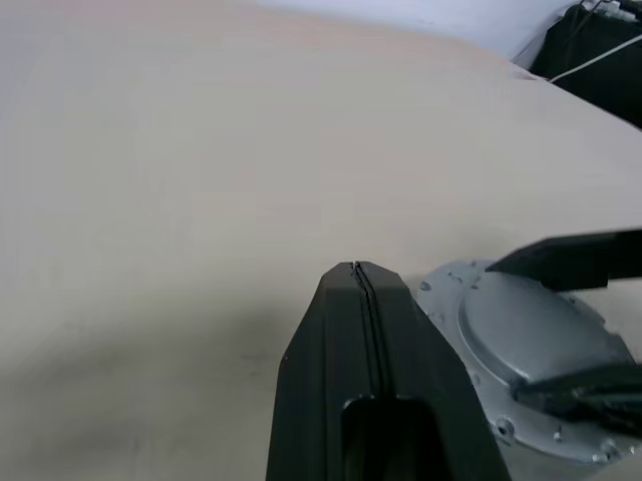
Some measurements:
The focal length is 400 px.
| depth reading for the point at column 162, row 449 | 11.7 centimeters |
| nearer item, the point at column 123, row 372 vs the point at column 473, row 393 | the point at column 473, row 393 |
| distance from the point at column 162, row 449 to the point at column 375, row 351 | 9.0 centimeters |
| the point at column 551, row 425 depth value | 12.4 centimeters |
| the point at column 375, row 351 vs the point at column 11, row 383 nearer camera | the point at column 375, row 351 |
